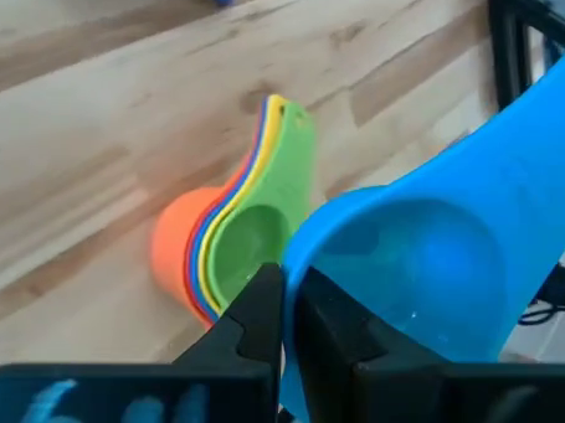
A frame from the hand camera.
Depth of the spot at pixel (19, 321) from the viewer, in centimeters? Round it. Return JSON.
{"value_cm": 21}

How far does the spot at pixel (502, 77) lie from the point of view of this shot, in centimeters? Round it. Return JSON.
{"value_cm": 58}

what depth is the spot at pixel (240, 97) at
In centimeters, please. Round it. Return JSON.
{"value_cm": 29}

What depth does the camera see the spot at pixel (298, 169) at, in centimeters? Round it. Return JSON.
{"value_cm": 25}

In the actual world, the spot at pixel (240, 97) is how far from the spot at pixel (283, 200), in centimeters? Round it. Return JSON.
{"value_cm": 10}

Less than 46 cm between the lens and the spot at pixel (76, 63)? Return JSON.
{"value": true}

